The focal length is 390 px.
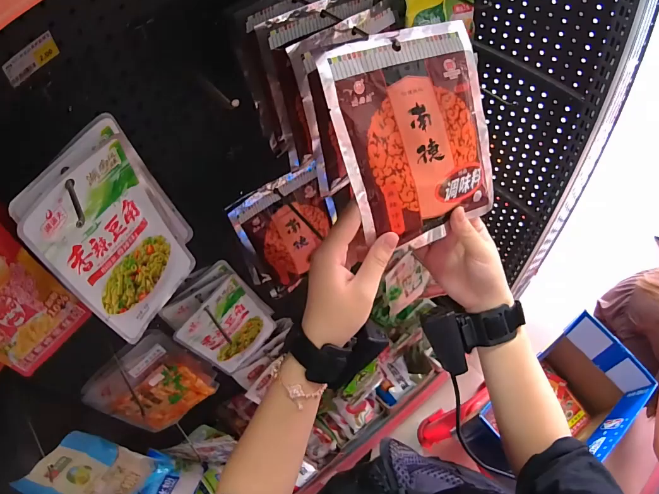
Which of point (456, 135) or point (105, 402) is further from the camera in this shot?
point (105, 402)

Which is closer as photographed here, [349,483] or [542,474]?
[542,474]

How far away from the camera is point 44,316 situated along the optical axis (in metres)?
0.286

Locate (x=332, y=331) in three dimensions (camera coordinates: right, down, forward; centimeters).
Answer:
(0.2, 6.4, 29.1)

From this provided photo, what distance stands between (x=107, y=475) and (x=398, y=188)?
0.485 metres

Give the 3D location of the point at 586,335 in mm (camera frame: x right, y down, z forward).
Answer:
(823, 282, 1028)

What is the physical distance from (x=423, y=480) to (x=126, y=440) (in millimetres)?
855

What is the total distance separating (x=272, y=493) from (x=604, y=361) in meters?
0.699

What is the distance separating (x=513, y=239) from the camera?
0.875 m

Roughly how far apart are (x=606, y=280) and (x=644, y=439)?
0.829m

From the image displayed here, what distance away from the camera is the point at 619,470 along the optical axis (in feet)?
3.396

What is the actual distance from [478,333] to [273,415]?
20.8 cm

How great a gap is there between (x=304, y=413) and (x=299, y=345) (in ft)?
0.211

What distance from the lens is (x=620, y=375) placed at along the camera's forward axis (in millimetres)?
605

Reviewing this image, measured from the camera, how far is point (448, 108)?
285mm

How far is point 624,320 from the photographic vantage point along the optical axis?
0.955 m

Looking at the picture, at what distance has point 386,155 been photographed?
11.05 inches

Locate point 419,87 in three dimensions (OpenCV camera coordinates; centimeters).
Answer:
(6.8, -12.3, 27.5)

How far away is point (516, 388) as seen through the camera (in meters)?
0.318

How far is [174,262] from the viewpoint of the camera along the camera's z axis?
1.076 ft
